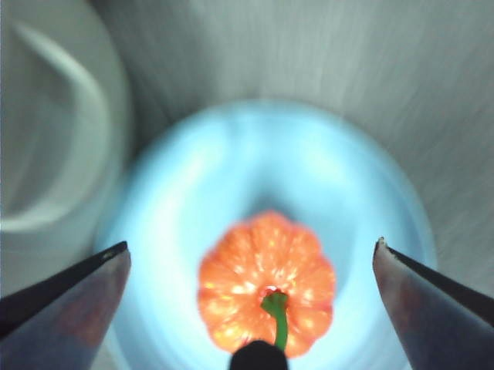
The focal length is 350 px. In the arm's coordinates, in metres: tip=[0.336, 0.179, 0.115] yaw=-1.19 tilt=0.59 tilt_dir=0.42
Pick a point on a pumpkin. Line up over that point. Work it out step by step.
Pumpkin: pixel (268, 281)
Going straight down, the gripper lands at: (254, 253)
Offset right in the picture ≈ 0.006 m
Offset up in the picture ≈ -0.013 m
Picture right, in the arm's axes = (cos(yaw), sin(yaw)) = (cos(-1.19), sin(-1.19)) = (0.372, -0.928)
Picture up, in the arm's axes = (-sin(yaw), cos(yaw)) = (0.928, 0.372)
Move = offset right × picture right + offset up × picture up = 0.006 × (0.372, -0.928) + (-0.013) × (0.928, 0.372) = (-0.010, -0.010) m
Goal = tip + move = (0.336, 0.179) + (-0.010, -0.010) = (0.326, 0.169) m
Length of the move = √((-0.010)² + (-0.010)²) = 0.014 m
Lined up before moving (within 0.02 m)? 0.014 < 0.02, so yes
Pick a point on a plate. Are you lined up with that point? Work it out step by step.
Plate: pixel (363, 200)
Going straight down, the gripper lands at: (254, 253)
Offset right in the picture ≈ 0.070 m
Offset up in the picture ≈ 0.035 m
Picture right, in the arm's axes = (cos(yaw), sin(yaw)) = (cos(-1.19), sin(-1.19)) = (0.372, -0.928)
Picture up, in the arm's axes = (-sin(yaw), cos(yaw)) = (0.928, 0.372)
Move = offset right × picture right + offset up × picture up = 0.070 × (0.372, -0.928) + 0.035 × (0.928, 0.372) = (0.059, -0.052) m
Goal = tip + move = (0.336, 0.179) + (0.059, -0.052) = (0.395, 0.127) m
Length of the move = √(0.059² + (-0.052)²) = 0.079 m
Lined up (within 0.02 m)? 0.079 ≥ 0.02, so no
